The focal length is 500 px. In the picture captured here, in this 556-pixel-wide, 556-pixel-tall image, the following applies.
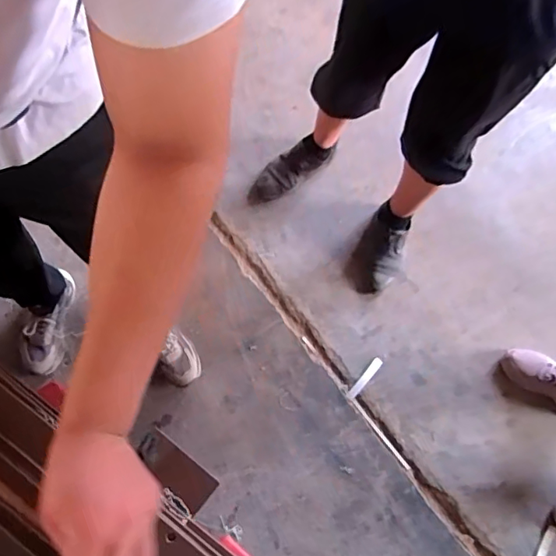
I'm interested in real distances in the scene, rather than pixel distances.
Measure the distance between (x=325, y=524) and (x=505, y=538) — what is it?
44.7 cm

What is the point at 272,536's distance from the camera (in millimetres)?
1202

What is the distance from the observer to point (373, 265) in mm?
1490

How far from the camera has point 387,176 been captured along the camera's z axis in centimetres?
159.4

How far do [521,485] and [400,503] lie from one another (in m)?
0.311

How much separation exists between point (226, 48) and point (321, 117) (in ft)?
3.628

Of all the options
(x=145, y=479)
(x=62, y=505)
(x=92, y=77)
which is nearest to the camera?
(x=62, y=505)

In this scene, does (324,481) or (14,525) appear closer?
(14,525)

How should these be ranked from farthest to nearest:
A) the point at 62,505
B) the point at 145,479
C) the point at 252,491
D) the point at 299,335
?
the point at 299,335 → the point at 252,491 → the point at 145,479 → the point at 62,505

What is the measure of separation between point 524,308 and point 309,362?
62.3 centimetres

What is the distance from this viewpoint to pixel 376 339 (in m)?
1.440

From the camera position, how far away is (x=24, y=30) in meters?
0.384

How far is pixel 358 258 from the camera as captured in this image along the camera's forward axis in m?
1.512

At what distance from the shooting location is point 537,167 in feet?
5.412

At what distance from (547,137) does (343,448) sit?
45.06 inches

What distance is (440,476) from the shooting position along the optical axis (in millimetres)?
1320

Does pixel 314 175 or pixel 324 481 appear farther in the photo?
pixel 314 175

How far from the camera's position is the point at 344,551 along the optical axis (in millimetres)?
1219

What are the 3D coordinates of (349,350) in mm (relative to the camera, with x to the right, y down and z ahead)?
(186, 212, 1422)

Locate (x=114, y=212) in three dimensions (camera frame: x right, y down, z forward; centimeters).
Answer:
(-13.1, -5.0, 39.3)

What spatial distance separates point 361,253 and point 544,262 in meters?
0.515

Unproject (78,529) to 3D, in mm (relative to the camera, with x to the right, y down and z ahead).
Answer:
(-148, 187, 335)

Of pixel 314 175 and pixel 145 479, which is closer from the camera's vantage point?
pixel 145 479
